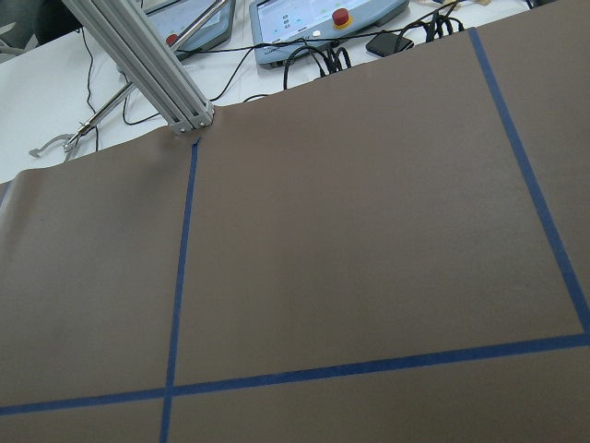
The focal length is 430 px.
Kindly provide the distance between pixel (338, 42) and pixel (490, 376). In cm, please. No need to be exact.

approx. 62 cm

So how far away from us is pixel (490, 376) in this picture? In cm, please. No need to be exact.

approx. 35 cm

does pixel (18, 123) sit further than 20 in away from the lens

yes

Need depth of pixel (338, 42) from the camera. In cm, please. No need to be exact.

approx. 77 cm

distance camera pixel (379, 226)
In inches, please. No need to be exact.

approx. 18 in

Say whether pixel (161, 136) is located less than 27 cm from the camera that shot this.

no

